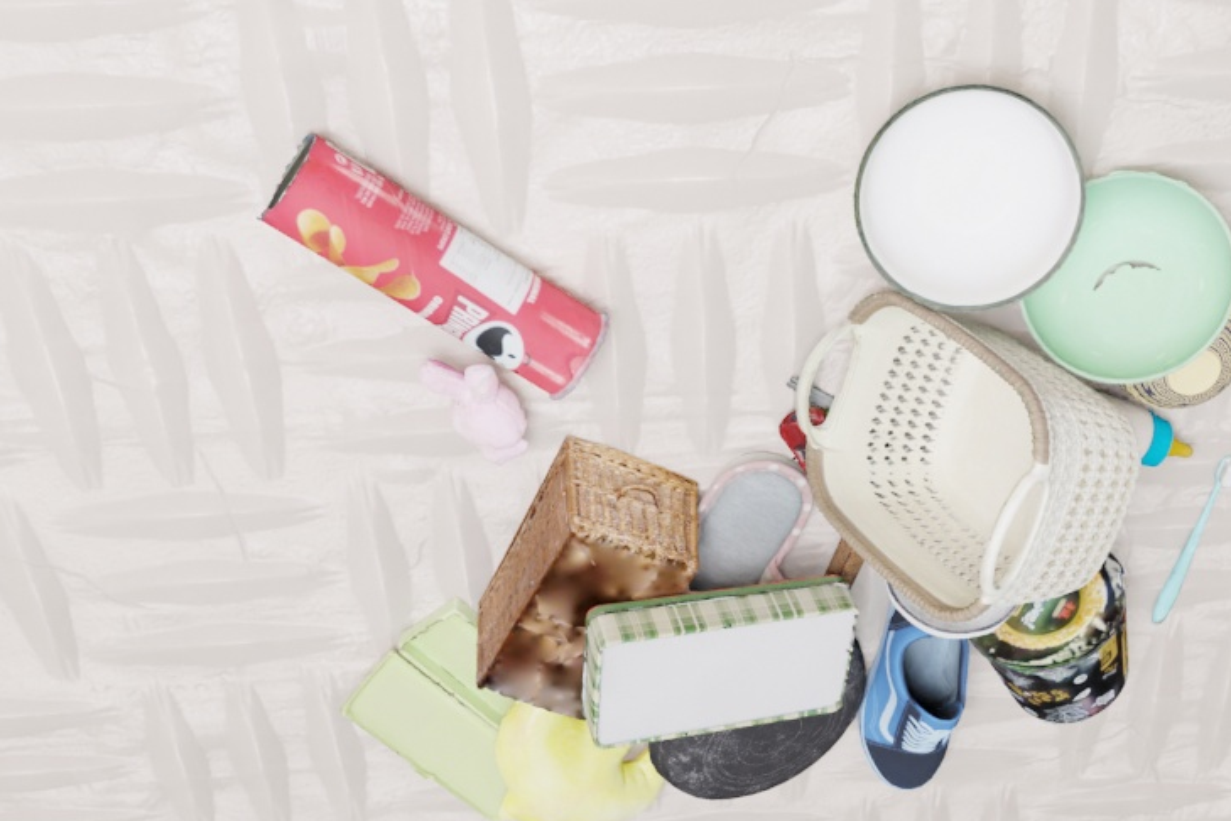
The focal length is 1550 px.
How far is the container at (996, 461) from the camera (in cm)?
108.8
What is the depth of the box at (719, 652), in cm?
116.9
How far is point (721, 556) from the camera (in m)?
1.250
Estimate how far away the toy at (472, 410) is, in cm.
112.5
